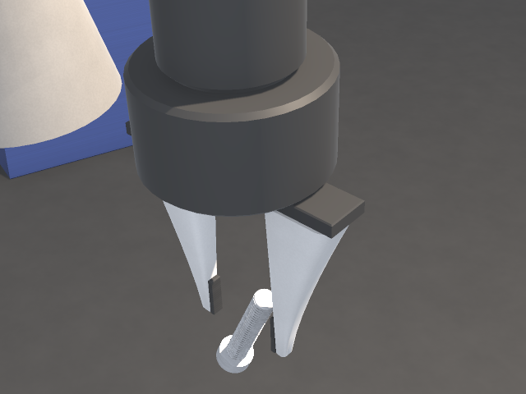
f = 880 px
Depth-wise, the surface at (320, 266) or the bolt at (245, 334): which comes first? Use a full sentence. Of the two, the surface at (320, 266) and the bolt at (245, 334), the one nearest the camera is the surface at (320, 266).
Depth-wise, the surface at (300, 272) or the surface at (418, 382): which comes first? Use a full sentence. Of the two, the surface at (300, 272) and the surface at (418, 382), the one nearest the camera is the surface at (300, 272).
Depth-wise, the surface at (50, 304) or the surface at (140, 157): which comes first? Use a full sentence. Of the two, the surface at (50, 304) and the surface at (140, 157), the one nearest the camera is the surface at (140, 157).
Depth-wise, the surface at (236, 169) or the surface at (247, 320): which comes first? Use a full sentence. Of the two, the surface at (236, 169) and the surface at (247, 320), the one nearest the camera is the surface at (236, 169).
How much distance lies between the surface at (50, 304) and the bolt at (245, 334), point to point? (in centimetres) Use a full sentence. The 3D distance between the surface at (50, 304) and the bolt at (245, 334) comes to 120.0 cm.
